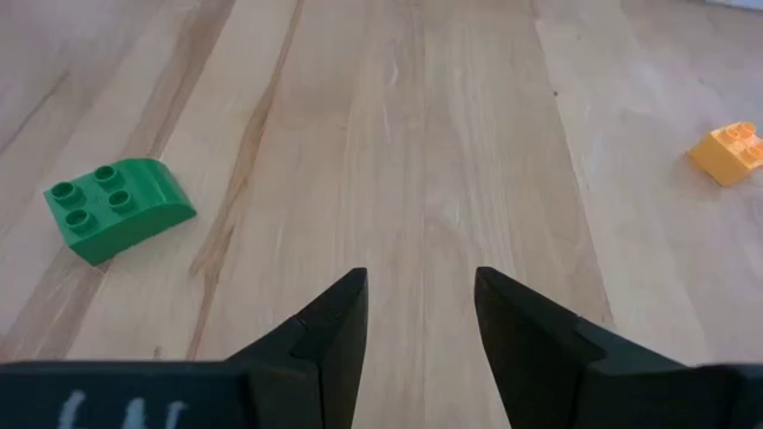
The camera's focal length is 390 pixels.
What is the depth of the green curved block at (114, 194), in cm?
15.8
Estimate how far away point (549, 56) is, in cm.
27.8
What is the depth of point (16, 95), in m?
0.20
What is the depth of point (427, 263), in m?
0.18
